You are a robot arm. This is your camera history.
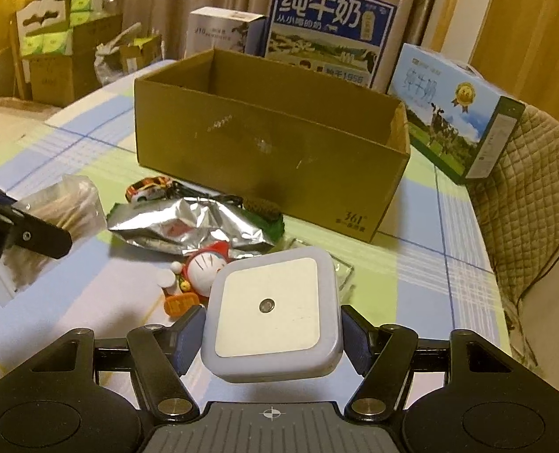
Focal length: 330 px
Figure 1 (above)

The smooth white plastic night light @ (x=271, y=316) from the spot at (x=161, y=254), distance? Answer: 9.0 inches
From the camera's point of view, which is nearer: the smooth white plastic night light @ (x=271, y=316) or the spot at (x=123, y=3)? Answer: the smooth white plastic night light @ (x=271, y=316)
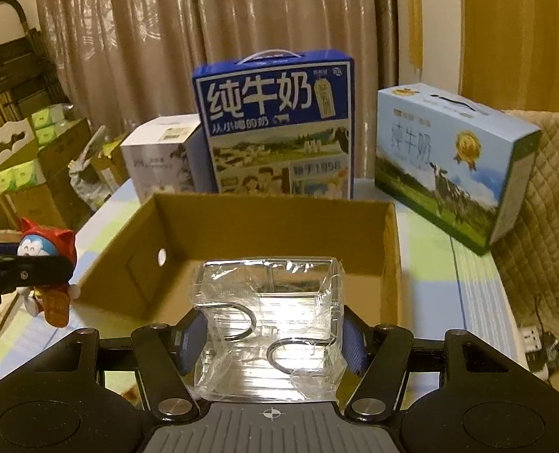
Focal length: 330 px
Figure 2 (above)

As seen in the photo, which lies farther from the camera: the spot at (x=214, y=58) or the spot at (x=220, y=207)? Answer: the spot at (x=214, y=58)
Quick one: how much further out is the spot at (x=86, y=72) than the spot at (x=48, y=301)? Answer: 51.1 inches
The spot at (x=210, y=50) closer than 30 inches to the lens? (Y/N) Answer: N
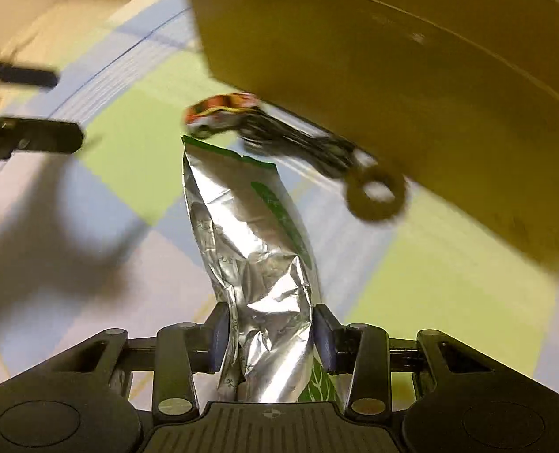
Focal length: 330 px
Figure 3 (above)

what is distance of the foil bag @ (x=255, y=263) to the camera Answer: 5.0 inches
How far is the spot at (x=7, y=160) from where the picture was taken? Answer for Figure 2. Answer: 40.4 inches
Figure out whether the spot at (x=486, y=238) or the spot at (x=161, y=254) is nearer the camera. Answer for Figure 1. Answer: the spot at (x=161, y=254)
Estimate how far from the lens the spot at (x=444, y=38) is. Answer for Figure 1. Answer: 33.9 inches
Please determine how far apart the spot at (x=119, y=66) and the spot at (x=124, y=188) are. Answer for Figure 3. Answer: 6.0 inches
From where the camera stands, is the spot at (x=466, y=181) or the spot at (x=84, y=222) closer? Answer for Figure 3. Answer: the spot at (x=466, y=181)
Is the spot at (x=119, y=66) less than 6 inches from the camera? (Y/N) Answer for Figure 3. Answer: N
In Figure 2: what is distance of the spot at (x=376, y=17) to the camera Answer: 43.4 inches
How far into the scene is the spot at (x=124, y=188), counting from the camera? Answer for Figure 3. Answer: 8.0 inches
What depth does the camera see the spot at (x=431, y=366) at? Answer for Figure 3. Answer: 2.7 inches
